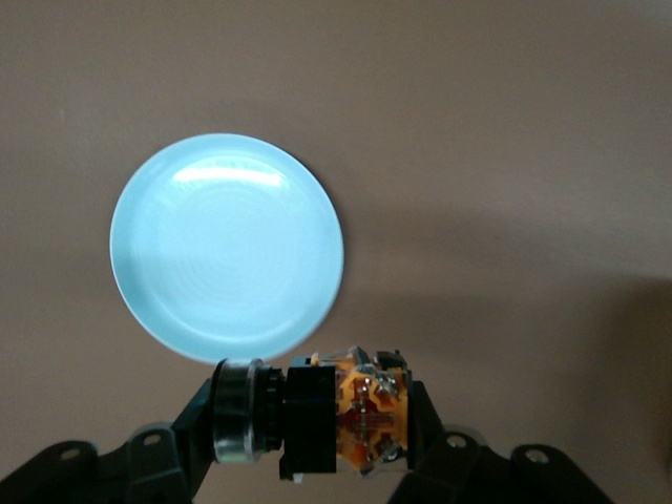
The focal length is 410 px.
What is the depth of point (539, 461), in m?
0.100
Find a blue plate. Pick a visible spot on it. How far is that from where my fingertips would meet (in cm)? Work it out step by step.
Where the fingertips would meet: pixel (313, 410), depth ≈ 16.4 cm
Blue plate: pixel (227, 238), depth ≈ 33.4 cm
Forward = object depth - fingertip depth = 33.4 - 16.4 = 17.0 cm
Right of the fingertips ≈ -8.2 cm
Down from the fingertips ≈ -7.7 cm
Total distance = √(forward² + right² + down²) = √(17.0² + (-8.2)² + (-7.7)²) = 20.4 cm
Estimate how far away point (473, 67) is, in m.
0.320
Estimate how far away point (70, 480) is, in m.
0.096
